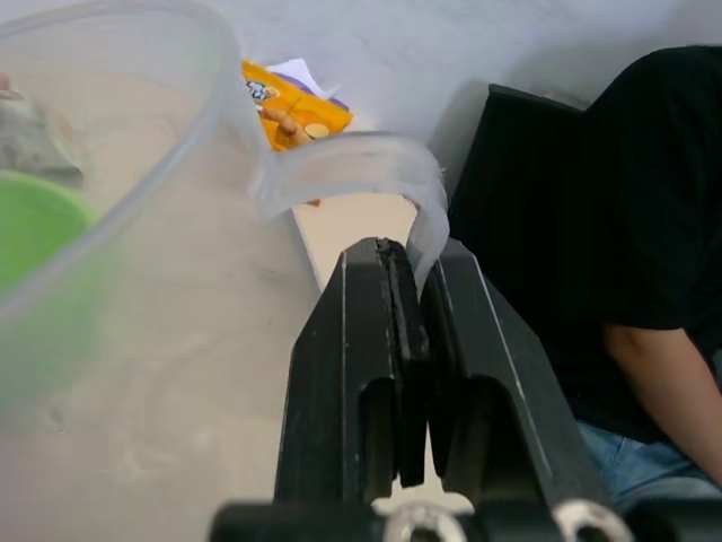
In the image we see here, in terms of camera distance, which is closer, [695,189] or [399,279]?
[399,279]

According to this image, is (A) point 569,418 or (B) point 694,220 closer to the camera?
(A) point 569,418

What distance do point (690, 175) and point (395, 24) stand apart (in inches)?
17.07

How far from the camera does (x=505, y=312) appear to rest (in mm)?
65

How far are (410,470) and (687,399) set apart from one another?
0.641 meters

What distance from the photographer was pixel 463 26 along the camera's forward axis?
2.168ft

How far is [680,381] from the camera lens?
1.790 feet

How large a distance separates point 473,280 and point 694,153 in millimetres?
595

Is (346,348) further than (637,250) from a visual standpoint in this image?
No

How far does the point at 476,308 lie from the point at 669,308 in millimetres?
599

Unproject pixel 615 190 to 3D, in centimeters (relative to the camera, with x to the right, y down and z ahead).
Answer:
(32.6, -9.9, 56.6)

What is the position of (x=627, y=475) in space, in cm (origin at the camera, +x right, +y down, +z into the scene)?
(37.2, 29.2, 61.2)

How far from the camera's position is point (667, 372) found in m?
0.551

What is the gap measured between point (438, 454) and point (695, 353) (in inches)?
25.05

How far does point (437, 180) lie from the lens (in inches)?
2.99

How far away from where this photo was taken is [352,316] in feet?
0.207

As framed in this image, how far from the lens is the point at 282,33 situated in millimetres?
613

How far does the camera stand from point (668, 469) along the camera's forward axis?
0.588m

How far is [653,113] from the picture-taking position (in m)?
0.535

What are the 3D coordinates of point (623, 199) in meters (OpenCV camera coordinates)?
(0.331, -0.086, 0.557)
